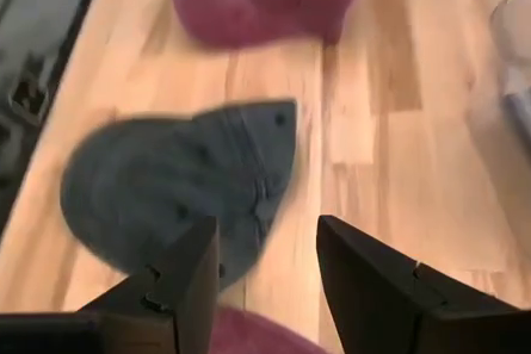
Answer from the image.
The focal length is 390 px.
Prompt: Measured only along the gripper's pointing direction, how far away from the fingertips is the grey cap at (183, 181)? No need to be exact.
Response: 20 centimetres

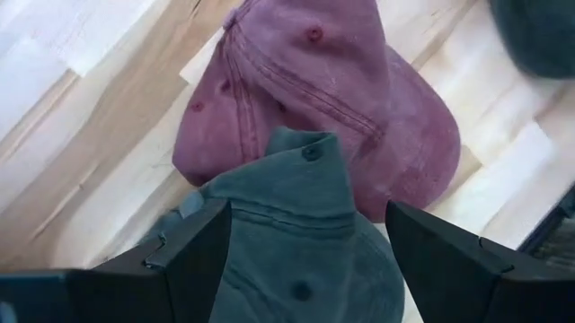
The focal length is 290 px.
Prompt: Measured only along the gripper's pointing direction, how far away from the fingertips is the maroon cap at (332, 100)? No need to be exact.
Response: 8 centimetres

